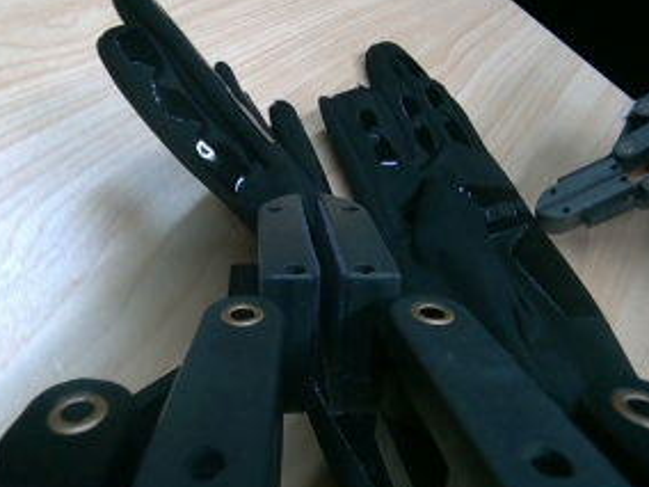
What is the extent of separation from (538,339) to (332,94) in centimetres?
15.0

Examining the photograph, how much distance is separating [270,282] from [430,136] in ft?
0.616

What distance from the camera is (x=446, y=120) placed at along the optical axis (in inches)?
10.33

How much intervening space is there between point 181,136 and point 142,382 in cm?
7.5

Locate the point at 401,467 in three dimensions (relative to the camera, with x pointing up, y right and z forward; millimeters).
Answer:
(-33, 11, 74)

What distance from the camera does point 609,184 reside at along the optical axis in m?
0.238

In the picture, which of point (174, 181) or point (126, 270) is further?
point (174, 181)

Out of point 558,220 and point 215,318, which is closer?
point 215,318

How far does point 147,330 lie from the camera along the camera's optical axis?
15.4 cm

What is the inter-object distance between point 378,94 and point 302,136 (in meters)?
0.063

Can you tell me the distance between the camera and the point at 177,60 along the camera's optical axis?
0.447 feet

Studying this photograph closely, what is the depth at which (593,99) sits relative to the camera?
0.387m

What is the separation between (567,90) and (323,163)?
242 millimetres

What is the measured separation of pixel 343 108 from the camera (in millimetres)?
242

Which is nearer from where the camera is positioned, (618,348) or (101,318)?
(101,318)

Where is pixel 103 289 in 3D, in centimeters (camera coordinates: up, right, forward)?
(-1.5, -7.2, 15.5)

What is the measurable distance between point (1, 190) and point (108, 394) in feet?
0.431

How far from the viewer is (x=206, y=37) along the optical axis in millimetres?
239

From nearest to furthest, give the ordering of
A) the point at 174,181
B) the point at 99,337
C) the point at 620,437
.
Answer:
1. the point at 620,437
2. the point at 99,337
3. the point at 174,181

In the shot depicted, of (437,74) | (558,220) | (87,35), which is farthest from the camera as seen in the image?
(437,74)

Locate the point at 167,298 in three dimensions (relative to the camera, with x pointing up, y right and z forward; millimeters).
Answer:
(-18, -53, 163)

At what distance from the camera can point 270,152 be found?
0.474ft

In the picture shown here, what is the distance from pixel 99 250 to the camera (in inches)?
6.34
